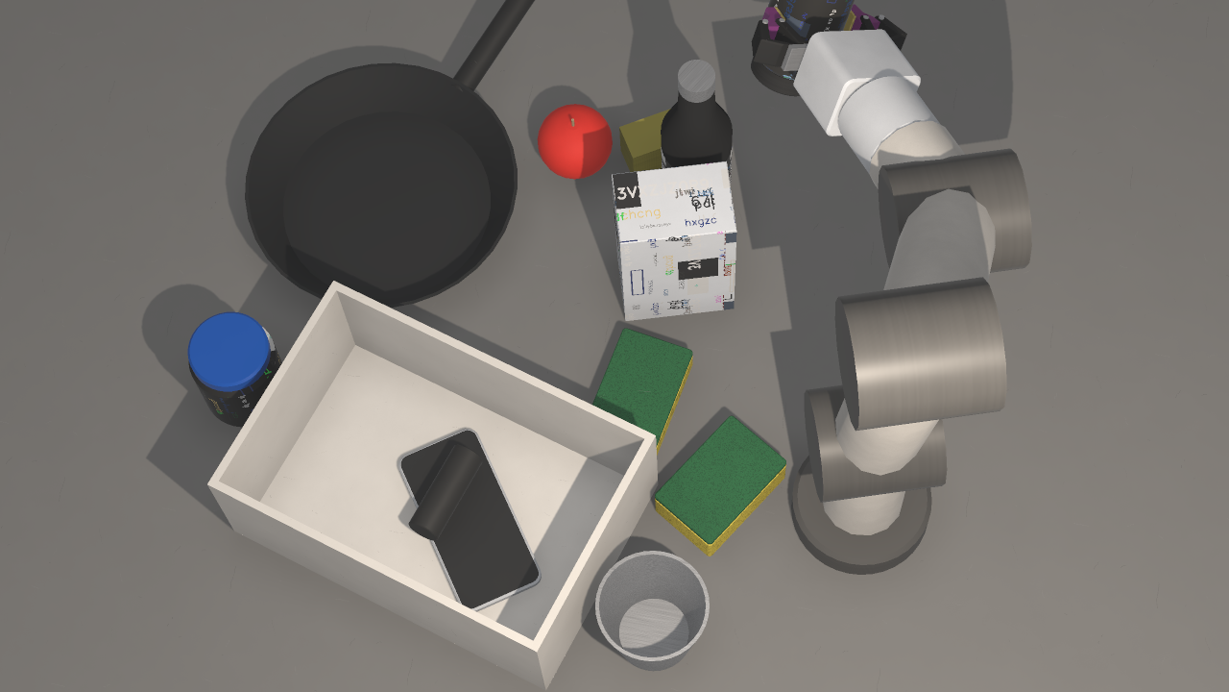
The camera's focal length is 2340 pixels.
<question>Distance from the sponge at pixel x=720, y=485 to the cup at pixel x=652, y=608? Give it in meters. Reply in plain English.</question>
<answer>Roughly 0.12 meters in a straight line.</answer>
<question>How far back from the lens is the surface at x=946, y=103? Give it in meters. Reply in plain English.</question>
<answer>It's roughly 2.12 meters from the lens.</answer>
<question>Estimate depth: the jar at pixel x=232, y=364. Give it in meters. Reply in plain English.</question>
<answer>Looks like 1.94 meters.</answer>
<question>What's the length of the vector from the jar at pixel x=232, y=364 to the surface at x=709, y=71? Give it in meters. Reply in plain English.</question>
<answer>approx 0.46 meters</answer>
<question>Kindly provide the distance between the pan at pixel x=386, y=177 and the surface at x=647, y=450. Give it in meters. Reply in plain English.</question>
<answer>Approximately 0.40 meters.</answer>
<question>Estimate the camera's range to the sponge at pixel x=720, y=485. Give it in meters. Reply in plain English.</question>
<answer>It's roughly 1.94 meters from the lens.</answer>
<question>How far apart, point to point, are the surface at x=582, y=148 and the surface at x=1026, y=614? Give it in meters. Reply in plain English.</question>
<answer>0.55 meters or so.</answer>
